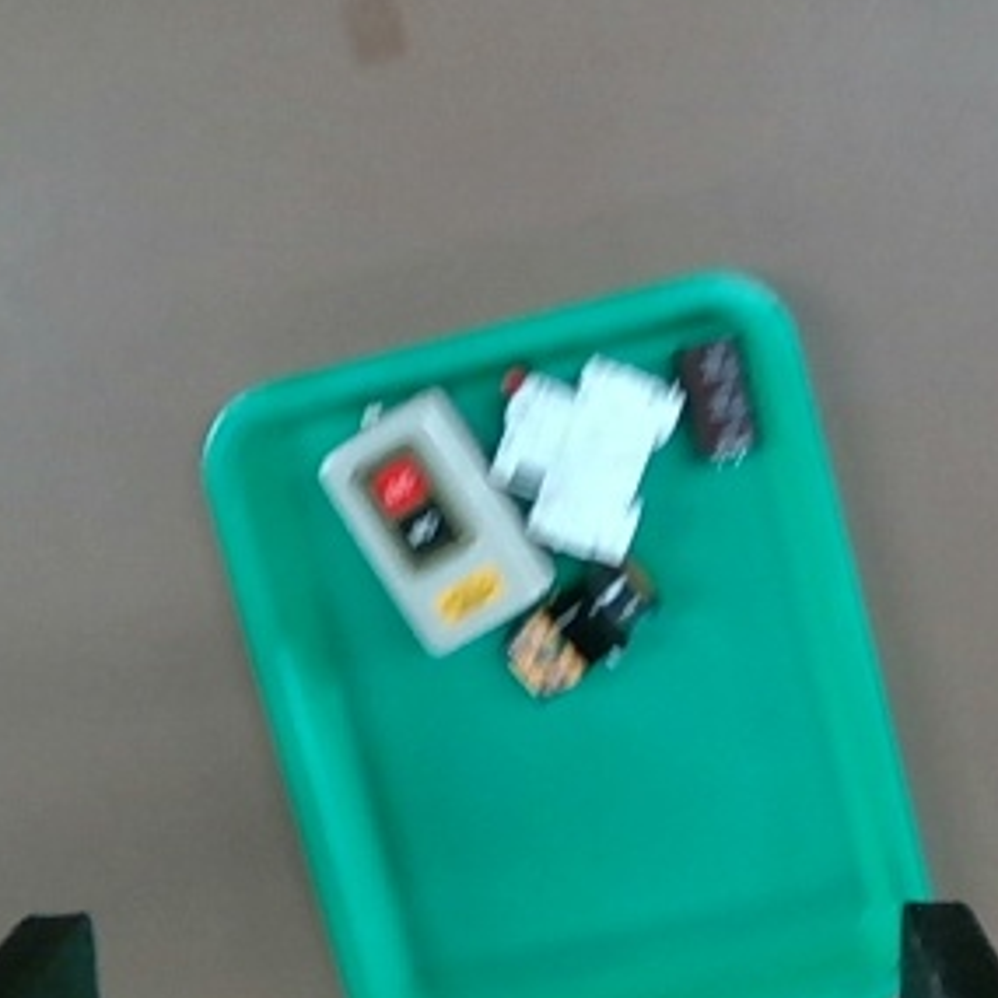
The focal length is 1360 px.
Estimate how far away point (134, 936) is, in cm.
64.7
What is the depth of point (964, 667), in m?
0.609
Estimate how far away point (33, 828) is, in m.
0.644
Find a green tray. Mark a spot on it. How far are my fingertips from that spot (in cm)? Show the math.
Where the fingertips would meet: pixel (507, 934), depth ≈ 16.4 cm
Green tray: pixel (656, 859), depth ≈ 62.6 cm
Forward = object depth - fingertip depth = 62.6 - 16.4 = 46.2 cm
Right of the fingertips ≈ 4.0 cm
Down from the fingertips ≈ 14.0 cm
Total distance = sqrt(forward^2 + right^2 + down^2) = sqrt(46.2^2 + 4.0^2 + 14.0^2) = 48.4 cm
